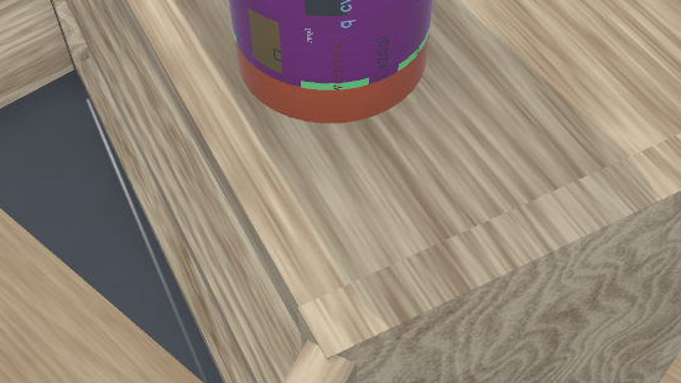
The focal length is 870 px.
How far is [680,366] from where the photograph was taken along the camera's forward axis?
1.916 ft

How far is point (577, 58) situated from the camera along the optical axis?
0.28 m

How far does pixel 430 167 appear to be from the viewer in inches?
10.12

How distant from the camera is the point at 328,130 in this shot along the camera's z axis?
26.6cm

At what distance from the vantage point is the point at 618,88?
0.904 feet

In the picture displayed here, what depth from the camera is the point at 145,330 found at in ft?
1.97

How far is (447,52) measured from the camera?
0.938 feet

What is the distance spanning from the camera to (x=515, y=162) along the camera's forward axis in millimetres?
258

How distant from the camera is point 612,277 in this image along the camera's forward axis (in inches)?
10.90
